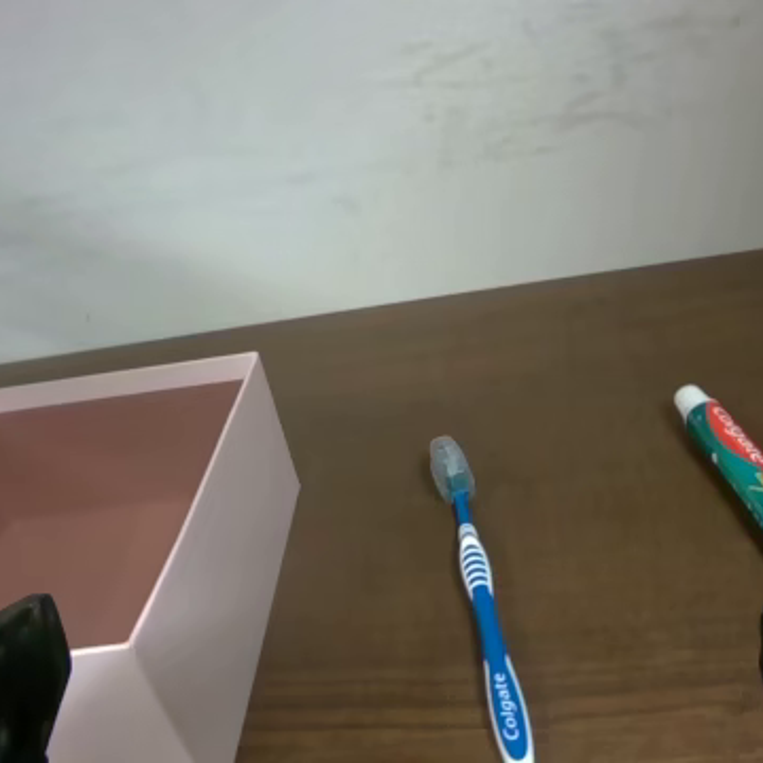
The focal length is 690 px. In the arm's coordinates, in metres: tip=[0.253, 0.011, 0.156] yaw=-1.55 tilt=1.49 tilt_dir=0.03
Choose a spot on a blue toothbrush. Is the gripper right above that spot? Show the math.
Blue toothbrush: at (454, 477)
Spot straight below the gripper: below the picture
Error right in the picture ≈ 0.004 m
Error up in the picture ≈ 0.227 m
Picture right, in the arm's axes = (cos(yaw), sin(yaw)) = (cos(-1.55), sin(-1.55)) = (0.021, -1.000)
Picture up, in the arm's axes = (-sin(yaw), cos(yaw)) = (1.000, 0.021)
Move = error right × picture right + error up × picture up = 0.004 × (0.021, -1.000) + 0.227 × (1.000, 0.021) = (0.227, 0.001) m
Target = tip + move = (0.253, 0.011) + (0.227, 0.001) = (0.480, 0.012) m
Distance to move = √(0.227² + 0.001²) = 0.227 m
Lined up (within 0.02 m)? 0.227 ≥ 0.02, so no
